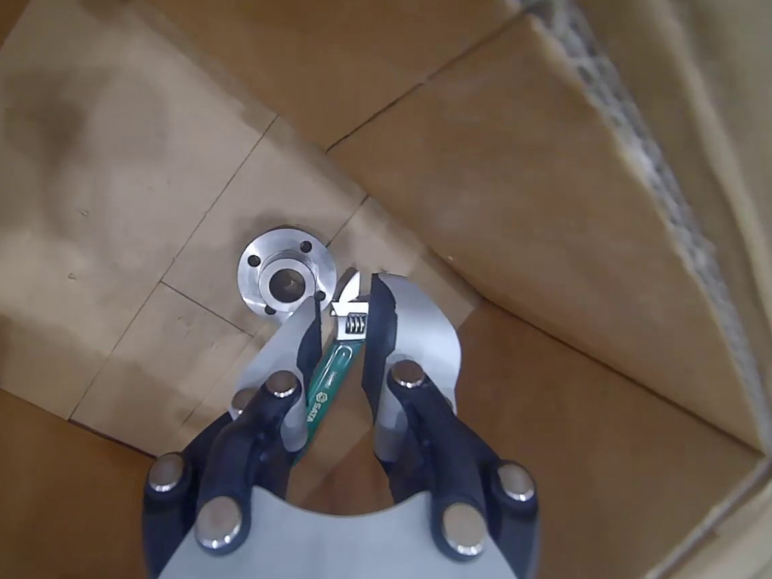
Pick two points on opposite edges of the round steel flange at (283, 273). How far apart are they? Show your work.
Physical span ≈ 5.4 cm
Endpoints: (238, 287), (332, 259)
Span in the image = sqrt((332 - 238)^2 + (287 - 259)^2) = 98 px
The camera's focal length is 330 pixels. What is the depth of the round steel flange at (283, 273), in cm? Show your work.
Depth = focal length * physical span / span in the image = 330 * 5.4 / 98 = 18.2 cm
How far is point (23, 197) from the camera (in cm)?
15.1
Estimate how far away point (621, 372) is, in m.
0.13
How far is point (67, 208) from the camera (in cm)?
15.8
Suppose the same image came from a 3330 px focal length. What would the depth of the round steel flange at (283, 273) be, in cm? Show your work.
Depth = focal length * physical span / span in the image = 3330 * 5.4 / 98 = 183.5 cm
